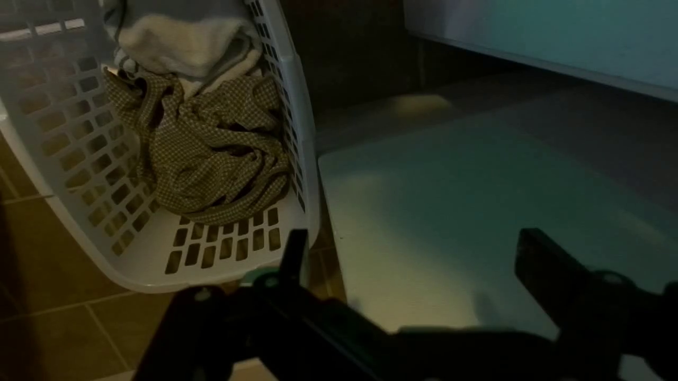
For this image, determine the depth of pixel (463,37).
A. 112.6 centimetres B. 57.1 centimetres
B
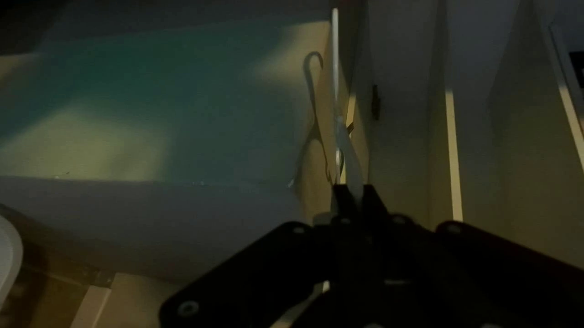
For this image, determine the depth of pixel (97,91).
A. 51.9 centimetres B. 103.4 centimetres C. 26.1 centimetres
A
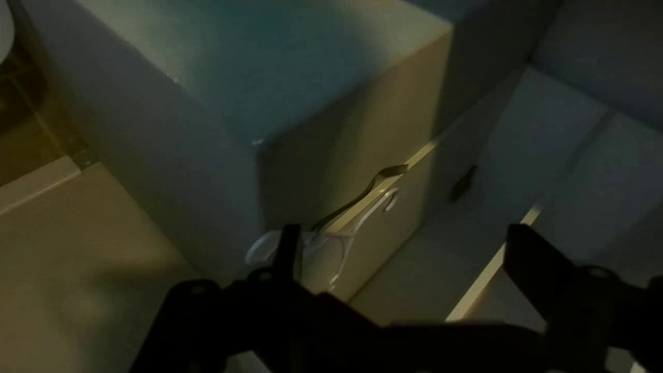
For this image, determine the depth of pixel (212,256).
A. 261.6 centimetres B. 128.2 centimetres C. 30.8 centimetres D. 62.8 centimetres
D
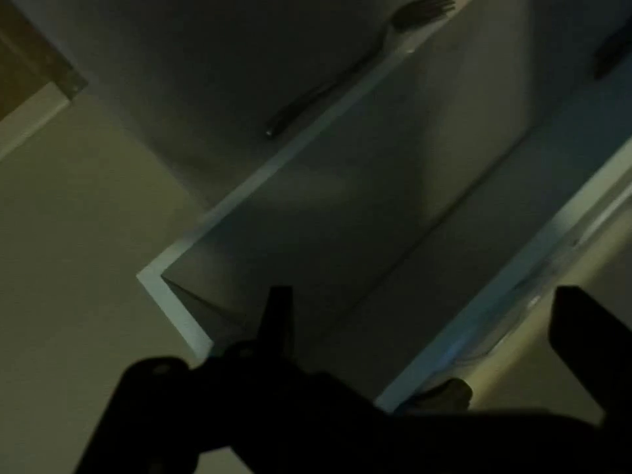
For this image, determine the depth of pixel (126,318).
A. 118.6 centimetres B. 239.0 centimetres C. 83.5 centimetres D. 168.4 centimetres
C
